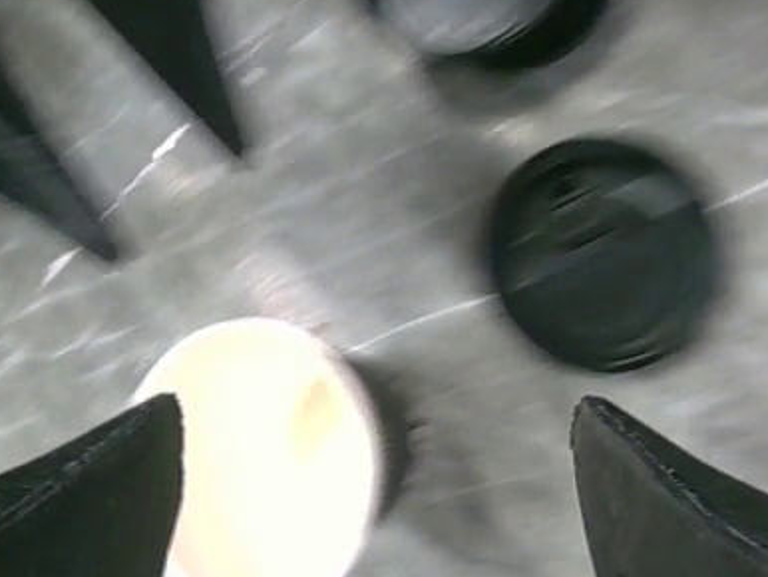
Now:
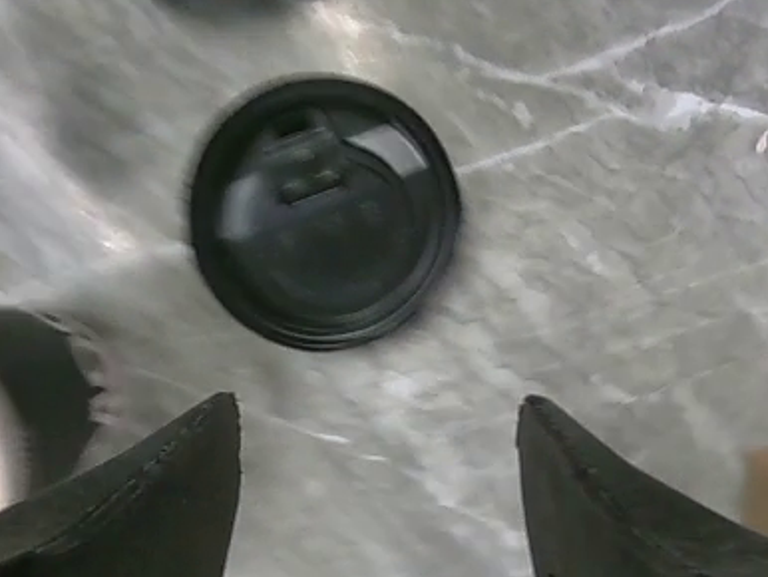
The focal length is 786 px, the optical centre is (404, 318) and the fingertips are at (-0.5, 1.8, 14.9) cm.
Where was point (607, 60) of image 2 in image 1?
out of view
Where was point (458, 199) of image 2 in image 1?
[718, 231]
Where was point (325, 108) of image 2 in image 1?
[587, 170]
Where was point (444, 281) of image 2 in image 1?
[713, 305]
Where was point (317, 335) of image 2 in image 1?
[601, 365]
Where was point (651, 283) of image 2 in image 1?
out of view
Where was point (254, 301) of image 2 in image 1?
[548, 338]
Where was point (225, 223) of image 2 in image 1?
[517, 275]
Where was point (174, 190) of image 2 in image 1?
[474, 250]
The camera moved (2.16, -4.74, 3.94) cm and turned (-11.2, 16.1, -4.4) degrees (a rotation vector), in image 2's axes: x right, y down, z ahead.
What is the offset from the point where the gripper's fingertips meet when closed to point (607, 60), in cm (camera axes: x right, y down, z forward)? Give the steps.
In image 1: out of view, so can't triangulate
Depth ≈ 27.2 cm
Right of the camera = (x − centre x) × depth ÷ focal length = (607 − 404) × 27.2 ÷ 786 = 7.0 cm
Down from the camera = (y − centre y) × depth ÷ focal length = (60 − 318) × 27.2 ÷ 786 = -8.9 cm
From the fingertips = (right, down, depth) − fingertips = (7.0, -8.9, 27.2) − (-0.5, 1.8, 14.9) = (7.5, -10.7, 12.3) cm
Is that point where the fingertips would close? no
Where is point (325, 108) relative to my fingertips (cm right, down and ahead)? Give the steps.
In image 1: (587, 170)
Lens distortion: small
With the camera's turn undone = (587, 170) rotated by (11.2, -16.1, 4.4) degrees = (383, 15)
Shift in y = 15 − 108 = -93 px
Pixels from centre = 15 − 318 = -303 px
Depth = (focal length × move down − pixels from centre × move ahead) ÷ shift = (786 × (-4.74) − (-303) × 3.94) ÷ (-93) = (-3725.64 − (-1193.82)) ÷ (-93) = -2531.82 ÷ (-93) = 27.2 cm
Right of the camera = (x − centre x) × depth ÷ focal length = (325 − 404) × 27.2 ÷ 786 = -2.7 cm
Down from the camera = (y − centre y) × depth ÷ focal length = (108 − 318) × 27.2 ÷ 786 = -7.3 cm
From the fingertips = (right, down, depth) − fingertips = (-2.7, -7.3, 27.2) − (-0.5, 1.8, 14.9) = (-2.2, -9.1, 12.3) cm
Is that point where the fingertips would close? no
